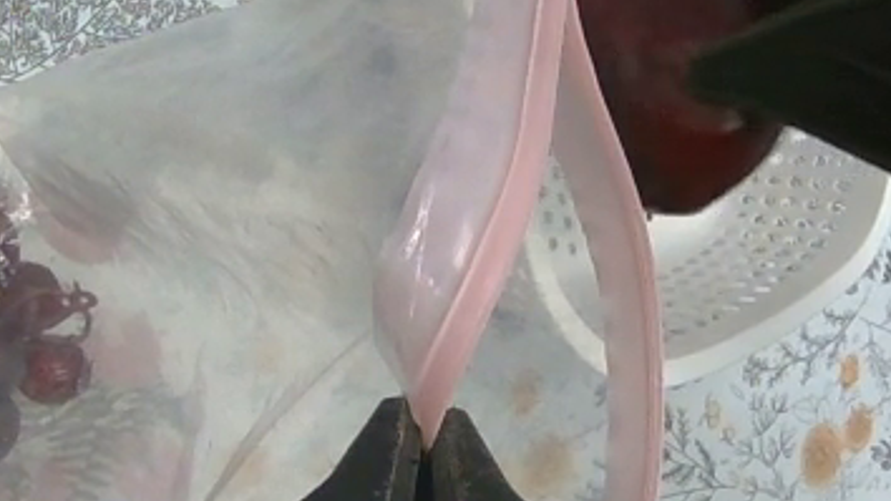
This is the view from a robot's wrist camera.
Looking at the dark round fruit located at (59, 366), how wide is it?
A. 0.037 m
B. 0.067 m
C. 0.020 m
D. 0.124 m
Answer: C
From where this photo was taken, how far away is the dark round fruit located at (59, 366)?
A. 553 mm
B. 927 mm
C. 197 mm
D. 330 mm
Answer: D
